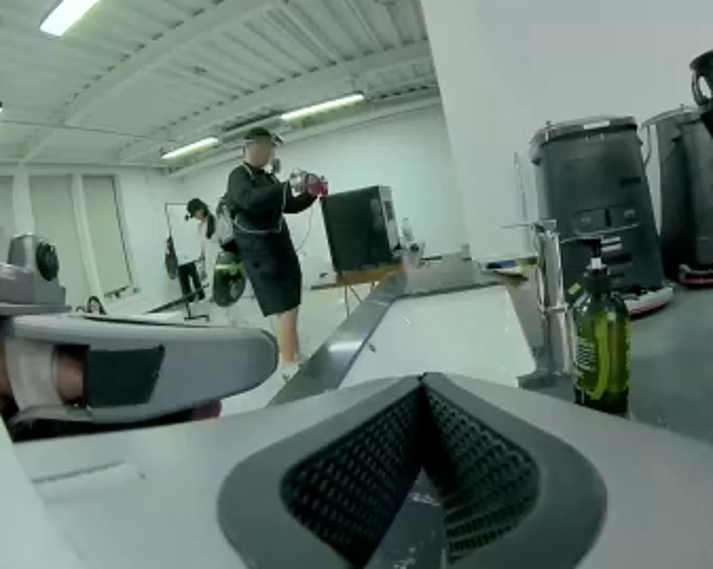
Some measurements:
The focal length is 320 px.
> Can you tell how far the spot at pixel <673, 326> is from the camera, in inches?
about 42.2 in
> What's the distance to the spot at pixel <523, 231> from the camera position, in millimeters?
about 1311 mm
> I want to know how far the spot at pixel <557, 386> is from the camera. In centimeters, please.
about 34.5 cm
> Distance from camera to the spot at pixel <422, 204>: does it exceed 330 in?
nope
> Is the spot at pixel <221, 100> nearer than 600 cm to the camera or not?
yep
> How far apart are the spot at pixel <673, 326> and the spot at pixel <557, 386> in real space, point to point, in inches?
about 56.4 in
